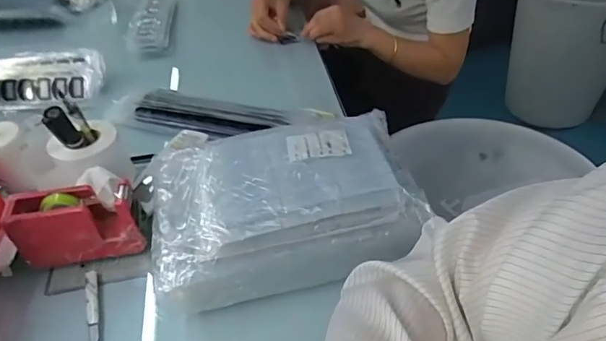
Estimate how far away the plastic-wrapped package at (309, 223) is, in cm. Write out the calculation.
Opposite edges: (151, 244), (433, 214)
Actual size ≈ 32.4 cm
Size in pixels = √((433 - 151)² + (244 - 214)²) = 284 px
Focal length ≈ 450 px
Distance = focal length × actual size / size in pixels = 450 × 32.4 / 284 = 51.3 cm
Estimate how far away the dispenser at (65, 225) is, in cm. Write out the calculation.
Opposite edges: (6, 234), (133, 216)
Actual size ≈ 14.7 cm
Size in pixels = √((133 - 6)² + (234 - 216)²) = 128 px
Distance = focal length × actual size / size in pixels = 450 × 14.7 / 128 = 51.7 cm
